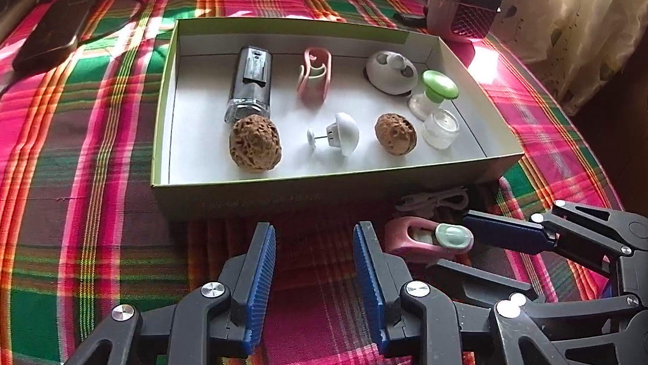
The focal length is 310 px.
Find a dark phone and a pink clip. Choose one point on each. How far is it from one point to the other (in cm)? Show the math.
Dark phone: at (66, 23), depth ≈ 21.5 cm
Pink clip: at (317, 70), depth ≈ 22.2 cm
Difference in the image plane ≈ 26.5 cm
Depth difference = 22.2 - 21.5 = 0.7 cm
Straight-line distance = √(difference in the image plane² + depth difference²) = √(26.5² + 0.7²) = 26.5 cm
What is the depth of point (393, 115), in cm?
19.4
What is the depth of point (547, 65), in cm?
60.4
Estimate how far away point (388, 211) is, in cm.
17.6
